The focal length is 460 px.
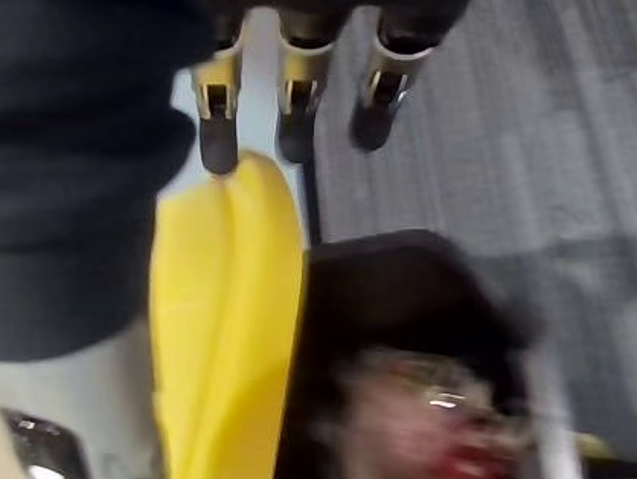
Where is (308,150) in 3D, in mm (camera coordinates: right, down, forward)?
(-4, -29, 155)

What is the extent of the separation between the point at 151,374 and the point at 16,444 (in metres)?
0.02

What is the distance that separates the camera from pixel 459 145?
713 mm

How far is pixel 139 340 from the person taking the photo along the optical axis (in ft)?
0.20

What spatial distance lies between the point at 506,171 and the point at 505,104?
97 mm

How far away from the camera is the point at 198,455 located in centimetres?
13.6

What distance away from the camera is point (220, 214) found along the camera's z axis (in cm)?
15.3

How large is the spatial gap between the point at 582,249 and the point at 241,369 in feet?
1.80

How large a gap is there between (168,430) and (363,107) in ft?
0.39

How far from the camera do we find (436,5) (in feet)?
0.22

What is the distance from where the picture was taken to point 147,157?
0.05 meters

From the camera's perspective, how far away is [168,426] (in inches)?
5.63

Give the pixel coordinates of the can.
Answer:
(421, 426)

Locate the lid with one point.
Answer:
[226,351]

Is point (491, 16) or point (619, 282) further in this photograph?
point (491, 16)

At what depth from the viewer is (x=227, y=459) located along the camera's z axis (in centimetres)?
13.8

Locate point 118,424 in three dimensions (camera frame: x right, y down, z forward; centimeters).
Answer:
(-2.9, 2.7, 6.2)

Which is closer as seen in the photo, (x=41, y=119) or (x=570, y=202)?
(x=41, y=119)
